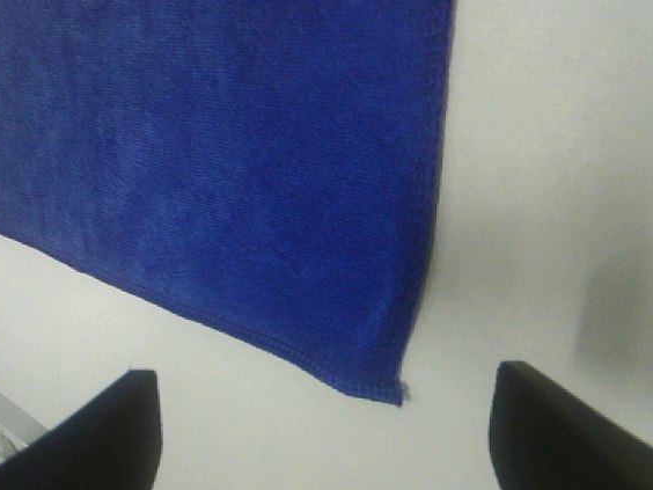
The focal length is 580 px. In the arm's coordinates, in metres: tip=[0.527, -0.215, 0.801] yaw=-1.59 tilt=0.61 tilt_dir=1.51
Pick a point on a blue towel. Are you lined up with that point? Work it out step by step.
Blue towel: at (226, 159)
Spot straight below the gripper: (404, 337)
Offset right in the picture ≈ -0.058 m
Offset up in the picture ≈ 0.041 m
Picture right, in the arm's axes = (cos(yaw), sin(yaw)) = (cos(-1.59), sin(-1.59)) = (-0.019, -1.000)
Picture up, in the arm's axes = (-sin(yaw), cos(yaw)) = (1.000, -0.019)
Move = offset right × picture right + offset up × picture up = -0.058 × (-0.019, -1.000) + 0.041 × (1.000, -0.019) = (0.042, 0.057) m
Target = tip + move = (0.527, -0.215) + (0.042, 0.057) = (0.569, -0.158) m
Length of the move = √(0.042² + 0.057²) = 0.071 m
Lined up (within 0.02 m)? 0.071 ≥ 0.02, so no
